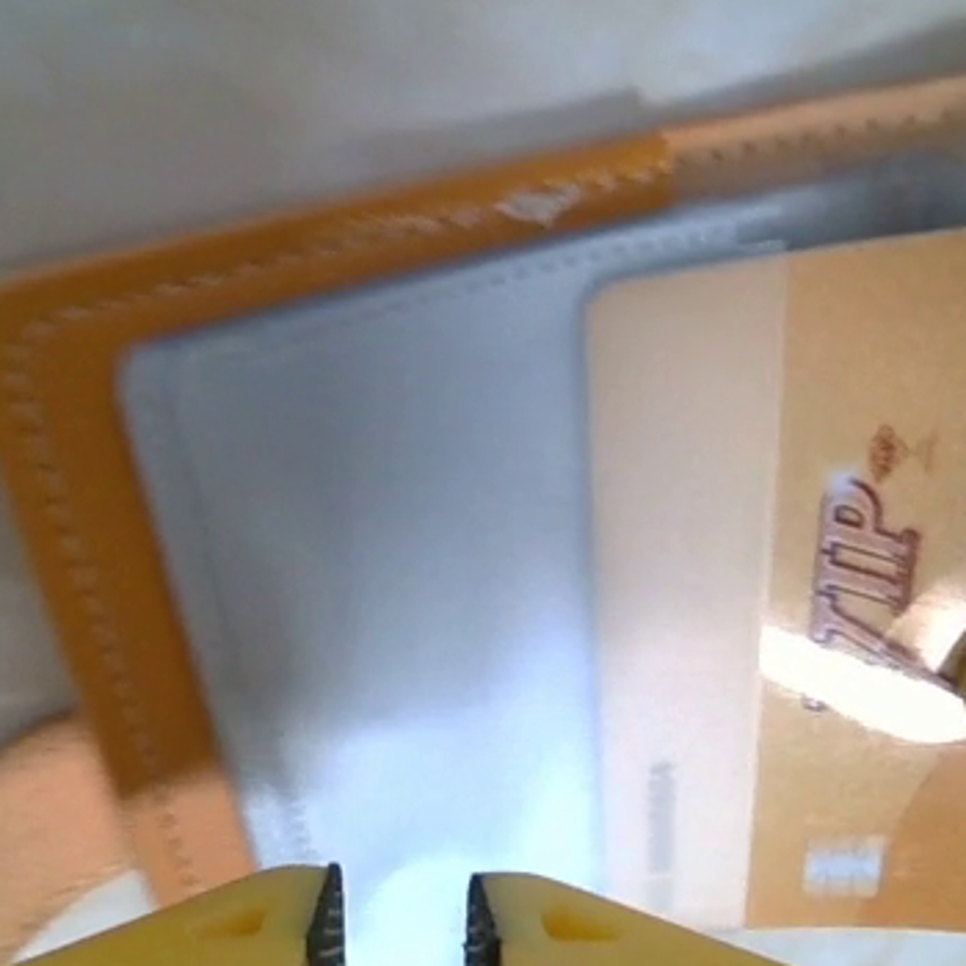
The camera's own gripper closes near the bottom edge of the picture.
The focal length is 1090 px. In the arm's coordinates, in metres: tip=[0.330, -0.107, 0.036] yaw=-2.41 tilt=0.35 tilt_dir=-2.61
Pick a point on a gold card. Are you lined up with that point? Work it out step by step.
Gold card: pixel (859, 572)
Spot straight below the gripper: (345, 779)
Offset right in the picture ~ 0.051 m
Offset up in the picture ~ 0.019 m
Picture right, in the arm's axes = (cos(yaw), sin(yaw)) = (cos(-2.41), sin(-2.41)) = (-0.744, -0.668)
Picture up, in the arm's axes = (-sin(yaw), cos(yaw)) = (0.668, -0.744)
Move = offset right * picture right + offset up * picture up = 0.051 * (-0.744, -0.668) + 0.019 * (0.668, -0.744) = (-0.025, -0.048) m
New position = tip + move = (0.330, -0.107) + (-0.025, -0.048) = (0.305, -0.155) m
Length of the move = sqrt((-0.025)**2 + (-0.048)**2) = 0.054 m
Lined up (within 0.02 m)? 0.054 >= 0.02, so no
